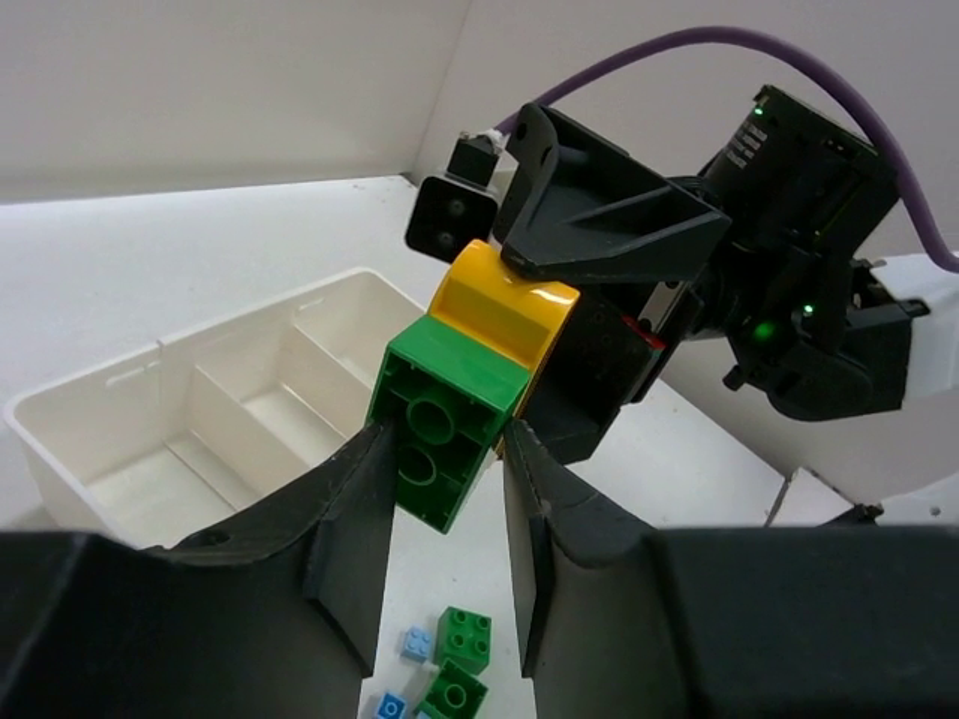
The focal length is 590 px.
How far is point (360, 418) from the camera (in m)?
0.454
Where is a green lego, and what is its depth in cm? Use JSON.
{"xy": [465, 632], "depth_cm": 37.4}
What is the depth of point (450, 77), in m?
0.869
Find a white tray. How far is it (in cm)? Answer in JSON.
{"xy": [152, 445], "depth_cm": 39.8}
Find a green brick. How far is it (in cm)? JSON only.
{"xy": [454, 390], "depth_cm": 14.0}
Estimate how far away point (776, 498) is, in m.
0.664
